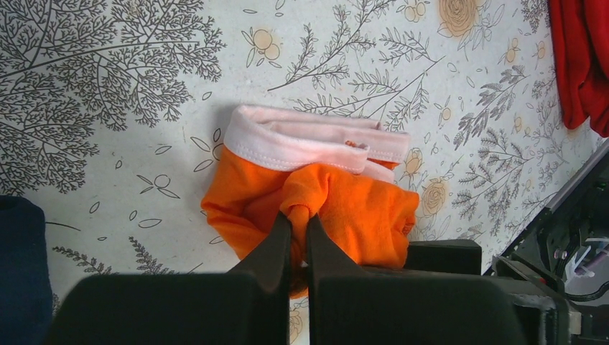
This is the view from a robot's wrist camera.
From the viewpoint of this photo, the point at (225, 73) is 15.1 cm away.
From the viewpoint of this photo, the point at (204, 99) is 14.9 cm away.
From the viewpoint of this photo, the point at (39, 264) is 11.6 cm away.
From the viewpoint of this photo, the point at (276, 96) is 16.5 cm away.
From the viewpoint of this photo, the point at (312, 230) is 11.3 cm away.
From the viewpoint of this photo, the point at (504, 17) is 24.4 cm away.
